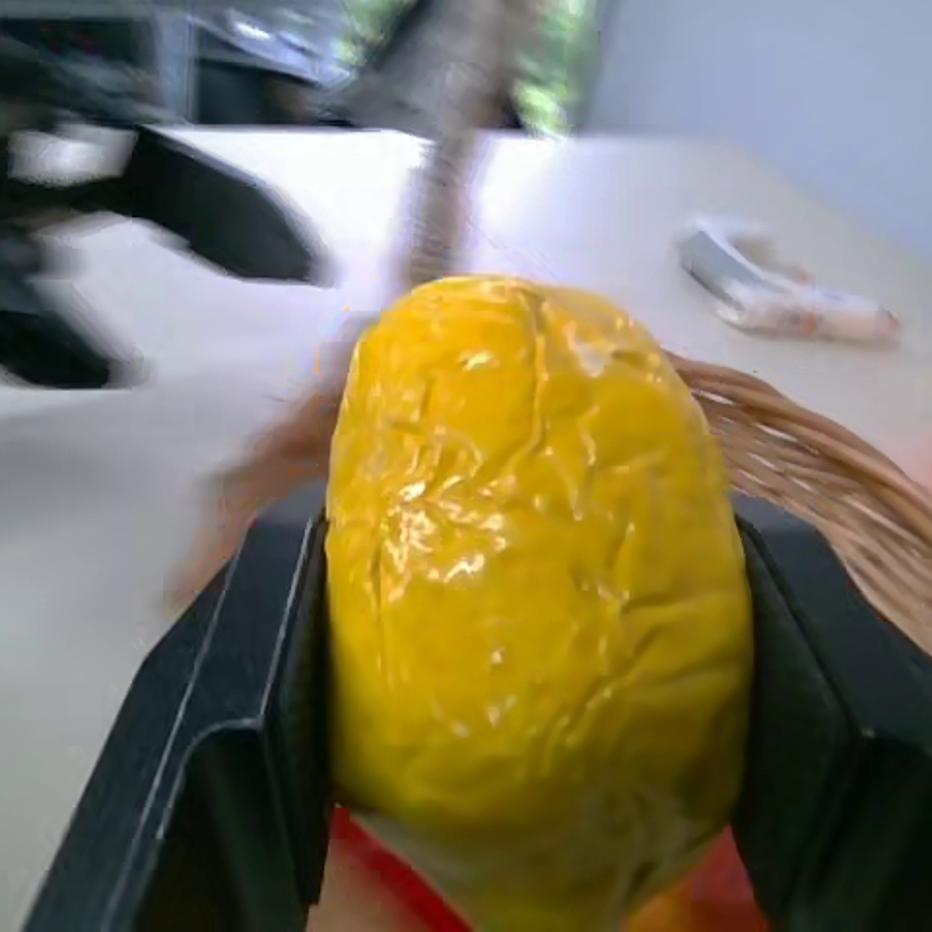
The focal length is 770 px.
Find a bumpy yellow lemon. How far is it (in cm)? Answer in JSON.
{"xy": [544, 639], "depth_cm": 6.1}
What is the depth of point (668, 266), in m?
0.533
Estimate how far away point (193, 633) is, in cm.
6.5
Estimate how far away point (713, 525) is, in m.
0.070
